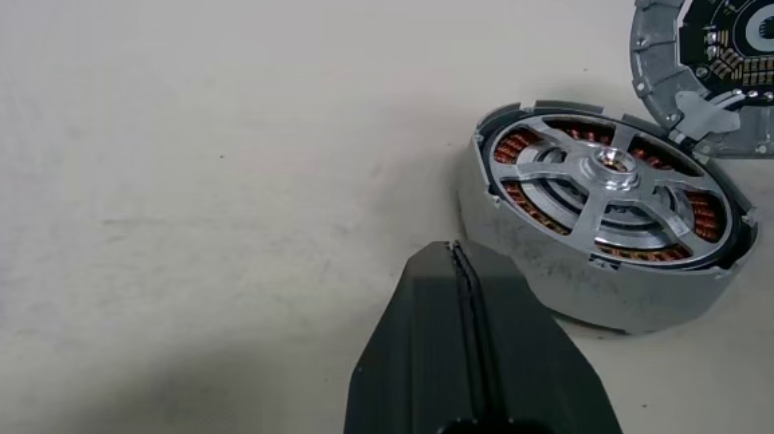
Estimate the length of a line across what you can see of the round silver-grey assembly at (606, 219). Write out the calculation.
Actual size ~ 9.1 cm
Endpoints: (477, 130), (716, 295)
Size in pixels = sqrt((716 - 477)**2 + (295 - 130)**2) = 290 px
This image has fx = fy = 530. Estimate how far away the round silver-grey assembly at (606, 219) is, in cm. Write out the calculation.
Distance = focal length * actual size / size in pixels = 530 * 9.1 / 290 = 16.6 cm
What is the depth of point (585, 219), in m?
0.156
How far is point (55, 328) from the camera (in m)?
0.132
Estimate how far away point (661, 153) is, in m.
0.194
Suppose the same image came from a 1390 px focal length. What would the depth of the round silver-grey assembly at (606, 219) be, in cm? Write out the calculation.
Distance = focal length * actual size / size in pixels = 1390 * 9.1 / 290 = 43.6 cm
